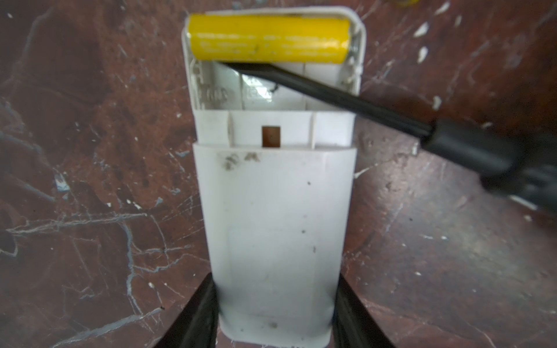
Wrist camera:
Measured sideways from the fingers, the position of the yellow battery at (227, 42) is 0.5 in to the left.
In the wrist camera image, pointing straight at the yellow battery at (227, 42) requires the gripper to move up.
The yellow battery at (227, 42) has a depth from the camera of 2.1 in.
